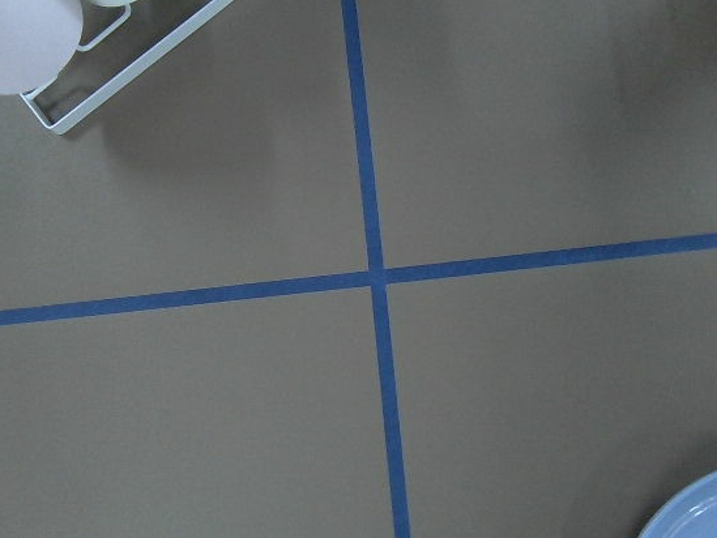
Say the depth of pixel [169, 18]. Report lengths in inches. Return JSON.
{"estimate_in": 16.2}
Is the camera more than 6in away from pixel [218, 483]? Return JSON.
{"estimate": true}
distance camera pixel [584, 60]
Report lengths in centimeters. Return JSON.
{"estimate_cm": 40.1}
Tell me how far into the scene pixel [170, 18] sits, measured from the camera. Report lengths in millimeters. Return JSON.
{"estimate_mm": 411}
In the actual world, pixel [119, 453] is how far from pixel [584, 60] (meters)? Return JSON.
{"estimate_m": 0.398}
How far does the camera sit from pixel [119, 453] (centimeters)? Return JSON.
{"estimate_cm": 39.3}
